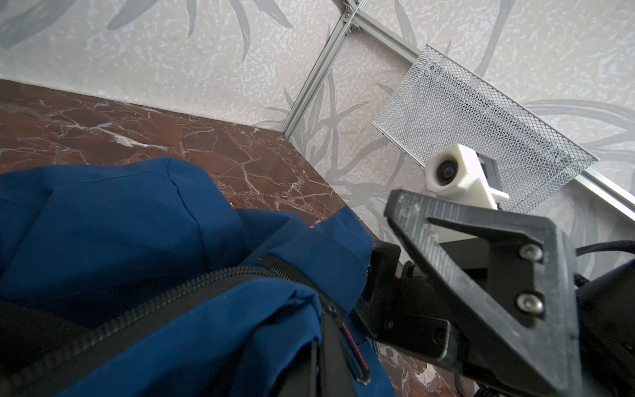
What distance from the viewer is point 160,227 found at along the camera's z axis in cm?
18.5

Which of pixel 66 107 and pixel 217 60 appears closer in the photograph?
pixel 66 107

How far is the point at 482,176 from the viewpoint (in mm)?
159

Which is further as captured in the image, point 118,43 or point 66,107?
point 118,43

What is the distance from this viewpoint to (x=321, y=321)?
0.284 ft

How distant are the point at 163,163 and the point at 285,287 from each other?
0.643 ft

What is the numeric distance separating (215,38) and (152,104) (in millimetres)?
177

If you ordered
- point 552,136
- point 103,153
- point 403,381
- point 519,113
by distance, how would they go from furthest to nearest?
1. point 519,113
2. point 552,136
3. point 403,381
4. point 103,153

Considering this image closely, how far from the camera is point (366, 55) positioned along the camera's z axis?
25.00 inches

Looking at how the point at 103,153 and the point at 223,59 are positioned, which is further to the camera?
the point at 223,59

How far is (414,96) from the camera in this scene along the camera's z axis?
55.4cm

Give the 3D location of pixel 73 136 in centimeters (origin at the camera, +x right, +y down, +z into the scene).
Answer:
(-30.4, -7.2, 28.5)

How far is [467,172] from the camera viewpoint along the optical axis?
160 mm

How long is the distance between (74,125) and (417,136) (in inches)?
24.97

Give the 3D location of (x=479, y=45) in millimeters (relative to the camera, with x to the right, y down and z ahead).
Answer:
(367, -324, 514)

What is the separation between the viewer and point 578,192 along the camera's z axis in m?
0.455

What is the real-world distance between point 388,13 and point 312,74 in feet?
0.813

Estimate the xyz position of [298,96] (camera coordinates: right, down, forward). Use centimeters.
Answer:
(-6.1, -30.7, 73.2)

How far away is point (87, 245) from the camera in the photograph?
0.153 meters

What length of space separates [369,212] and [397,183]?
113 mm

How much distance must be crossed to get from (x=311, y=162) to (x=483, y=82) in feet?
1.595

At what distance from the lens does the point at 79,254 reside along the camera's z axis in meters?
0.149

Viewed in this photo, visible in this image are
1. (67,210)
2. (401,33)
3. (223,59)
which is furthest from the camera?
(401,33)
